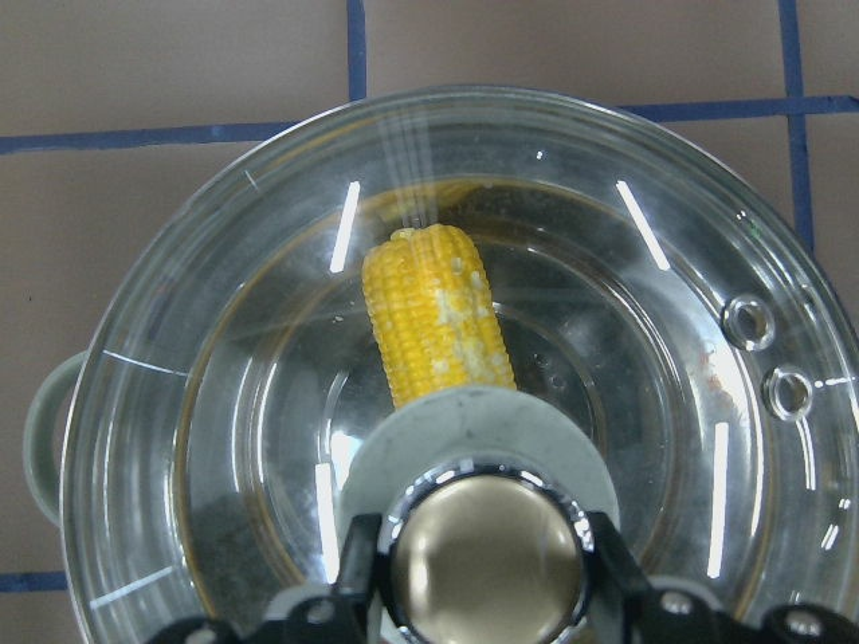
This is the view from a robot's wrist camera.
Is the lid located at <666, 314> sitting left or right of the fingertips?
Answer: right
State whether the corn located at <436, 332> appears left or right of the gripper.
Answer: left
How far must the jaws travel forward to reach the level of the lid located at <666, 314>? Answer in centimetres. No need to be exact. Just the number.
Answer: 9
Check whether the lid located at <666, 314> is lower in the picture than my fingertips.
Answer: Nope
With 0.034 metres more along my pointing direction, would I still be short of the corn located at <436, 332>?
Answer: Yep
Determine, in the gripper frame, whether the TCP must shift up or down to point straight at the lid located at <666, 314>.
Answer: up
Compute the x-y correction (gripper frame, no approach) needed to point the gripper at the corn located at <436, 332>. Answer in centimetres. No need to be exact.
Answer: 1 to the left, 5 up
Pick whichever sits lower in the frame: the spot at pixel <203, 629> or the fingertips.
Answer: The spot at pixel <203, 629>
